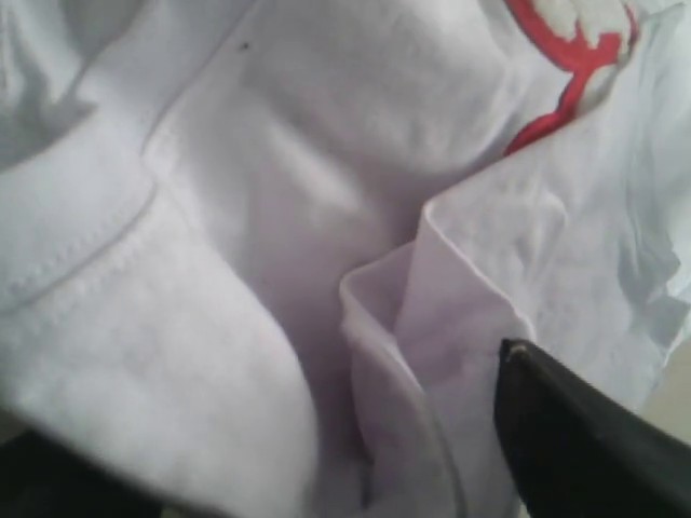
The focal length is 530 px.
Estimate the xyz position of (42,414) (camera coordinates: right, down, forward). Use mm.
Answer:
(-47, 28, 83)

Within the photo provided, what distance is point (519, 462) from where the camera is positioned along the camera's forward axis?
0.348 feet

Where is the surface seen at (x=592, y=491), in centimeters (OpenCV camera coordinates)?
(3.7, 3.8, 7.9)

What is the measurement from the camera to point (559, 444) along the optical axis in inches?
3.54

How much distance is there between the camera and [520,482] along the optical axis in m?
0.106

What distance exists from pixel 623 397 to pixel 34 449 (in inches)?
10.37

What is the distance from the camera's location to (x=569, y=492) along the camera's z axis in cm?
8.7

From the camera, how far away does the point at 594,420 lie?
83 mm

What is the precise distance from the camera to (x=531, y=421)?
0.329 ft

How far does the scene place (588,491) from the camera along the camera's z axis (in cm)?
8.0

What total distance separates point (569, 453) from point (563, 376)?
0.050ft

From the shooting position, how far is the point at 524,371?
10.3 cm

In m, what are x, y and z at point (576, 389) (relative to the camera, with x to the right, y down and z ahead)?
(0.040, 0.027, 0.093)

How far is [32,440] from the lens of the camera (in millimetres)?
76
